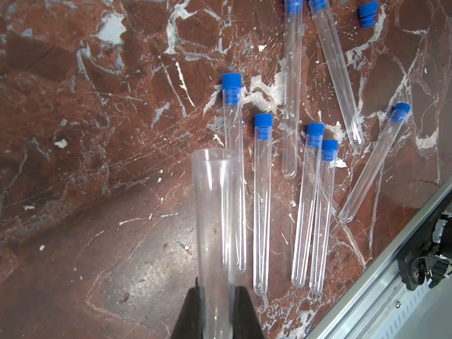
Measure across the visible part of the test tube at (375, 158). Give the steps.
Actual size ≈ 15.9 cm
Edge pixels: (343, 221), (405, 103)
Apparent size = √((405 - 343)² + (221 - 103)²) = 133 px
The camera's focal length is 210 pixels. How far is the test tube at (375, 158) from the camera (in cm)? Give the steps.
Depth = focal length · actual size / apparent size = 210 · 15.9 / 133 = 25.1 cm
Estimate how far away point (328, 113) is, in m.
0.23
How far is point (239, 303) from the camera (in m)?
0.08
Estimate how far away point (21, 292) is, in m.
0.14
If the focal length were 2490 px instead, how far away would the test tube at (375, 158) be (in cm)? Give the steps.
Depth = focal length · actual size / apparent size = 2490 · 15.9 / 133 = 297.7 cm
